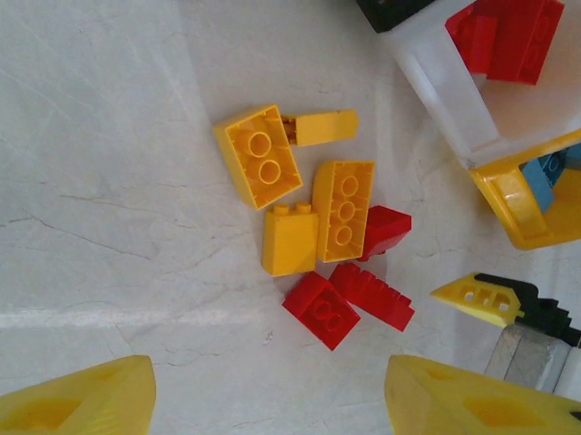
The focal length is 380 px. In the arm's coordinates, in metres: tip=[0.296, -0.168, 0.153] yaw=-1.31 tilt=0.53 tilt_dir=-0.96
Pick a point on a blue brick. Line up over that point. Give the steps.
Blue brick: pixel (537, 180)
Spot straight below the gripper: (148, 238)
Gap right in the picture ≈ 0.301 m
Gap up in the picture ≈ 0.015 m
Picture right, in the arm's axes = (cos(yaw), sin(yaw)) = (cos(-1.31), sin(-1.31)) = (0.258, -0.966)
Picture up, in the arm's axes = (-sin(yaw), cos(yaw)) = (0.966, 0.258)
Move = gap right × picture right + gap up × picture up = 0.301 × (0.258, -0.966) + 0.015 × (0.966, 0.258) = (0.092, -0.287) m
Target = tip + move = (0.296, -0.168) + (0.092, -0.287) = (0.388, -0.455) m
Distance to move = √(0.092² + (-0.287)²) = 0.301 m
Already lined up (within 0.02 m)? 0.301 ≥ 0.02, so no
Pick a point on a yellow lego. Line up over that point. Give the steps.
Yellow lego: pixel (251, 140)
Spot straight below the gripper: (148, 238)
Gap right in the picture ≈ 0.053 m
Gap up in the picture ≈ 0.052 m
Picture right, in the arm's axes = (cos(yaw), sin(yaw)) = (cos(-1.31), sin(-1.31)) = (0.258, -0.966)
Picture up, in the arm's axes = (-sin(yaw), cos(yaw)) = (0.966, 0.258)
Move = gap right × picture right + gap up × picture up = 0.053 × (0.258, -0.966) + 0.052 × (0.966, 0.258) = (0.064, -0.038) m
Target = tip + move = (0.296, -0.168) + (0.064, -0.038) = (0.360, -0.206) m
Distance to move = √(0.064² + (-0.038)²) = 0.074 m
Already lined up (within 0.02 m)? 0.074 ≥ 0.02, so no
